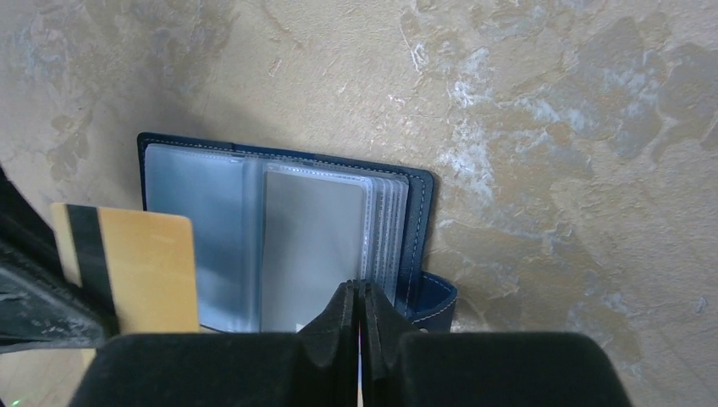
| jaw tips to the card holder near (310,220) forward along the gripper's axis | 0.9 in |
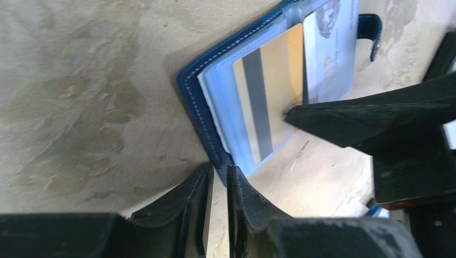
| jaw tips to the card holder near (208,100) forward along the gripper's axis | 0.4 in |
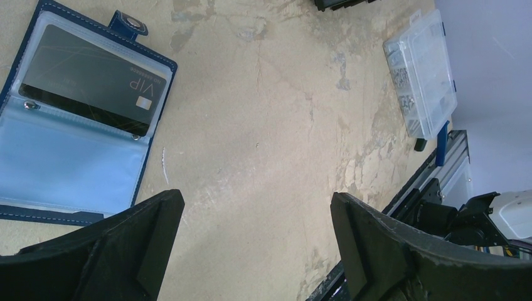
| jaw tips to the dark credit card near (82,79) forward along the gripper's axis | 3.7 in |
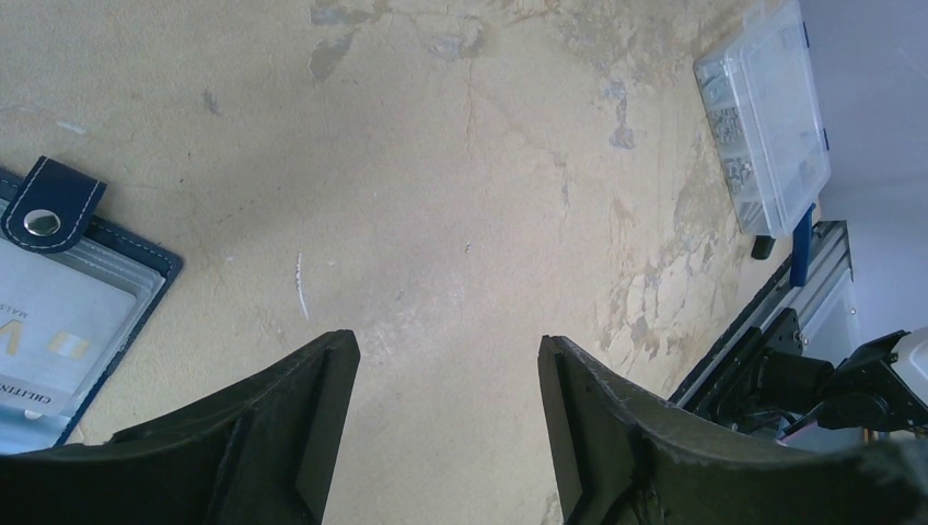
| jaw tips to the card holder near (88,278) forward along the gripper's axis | 1.5 in |
